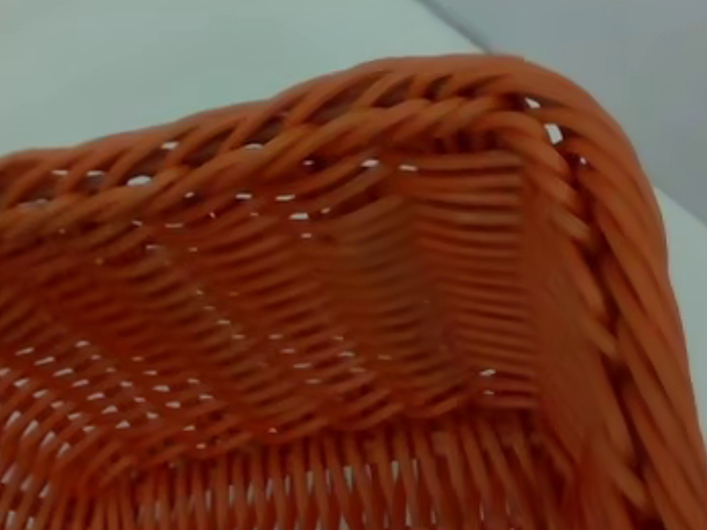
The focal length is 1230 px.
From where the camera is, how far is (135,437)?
1.207 ft

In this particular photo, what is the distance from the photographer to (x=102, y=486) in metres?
0.371

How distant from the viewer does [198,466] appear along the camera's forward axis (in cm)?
37.3

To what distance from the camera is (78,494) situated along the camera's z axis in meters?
0.366

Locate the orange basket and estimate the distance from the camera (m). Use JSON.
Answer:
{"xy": [228, 504], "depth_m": 0.362}

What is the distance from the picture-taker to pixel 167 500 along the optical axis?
366mm
